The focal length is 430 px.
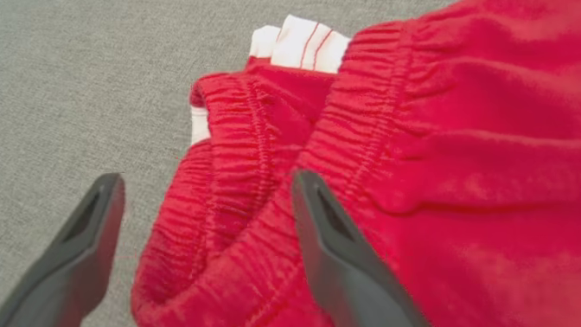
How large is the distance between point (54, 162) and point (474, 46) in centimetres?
17.9

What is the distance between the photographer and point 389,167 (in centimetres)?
13.9

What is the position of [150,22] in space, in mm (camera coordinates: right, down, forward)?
(-77, -80, 228)

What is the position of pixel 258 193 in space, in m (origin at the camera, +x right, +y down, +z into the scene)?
(-0.010, 0.009, 0.136)

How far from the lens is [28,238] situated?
0.168 meters

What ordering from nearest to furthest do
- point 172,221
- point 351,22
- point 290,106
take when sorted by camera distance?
point 172,221 → point 290,106 → point 351,22

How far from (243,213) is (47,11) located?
237 mm

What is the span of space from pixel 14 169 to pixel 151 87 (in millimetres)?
83

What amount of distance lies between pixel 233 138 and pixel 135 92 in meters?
0.086

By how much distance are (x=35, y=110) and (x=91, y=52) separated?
4.6 centimetres

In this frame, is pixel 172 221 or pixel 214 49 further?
pixel 214 49

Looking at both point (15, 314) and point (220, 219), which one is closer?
point (15, 314)

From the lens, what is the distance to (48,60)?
231 mm

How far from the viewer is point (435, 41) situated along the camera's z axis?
154mm

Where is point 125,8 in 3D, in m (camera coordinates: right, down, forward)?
(-0.099, -0.095, 0.242)

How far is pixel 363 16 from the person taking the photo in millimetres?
192

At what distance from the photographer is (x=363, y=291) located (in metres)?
0.080

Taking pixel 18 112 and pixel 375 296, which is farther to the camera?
pixel 18 112

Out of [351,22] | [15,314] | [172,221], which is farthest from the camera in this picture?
[351,22]

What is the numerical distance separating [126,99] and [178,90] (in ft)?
0.093

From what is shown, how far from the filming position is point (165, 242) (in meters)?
0.125

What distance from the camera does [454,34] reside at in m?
0.155

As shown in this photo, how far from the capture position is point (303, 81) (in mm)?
156
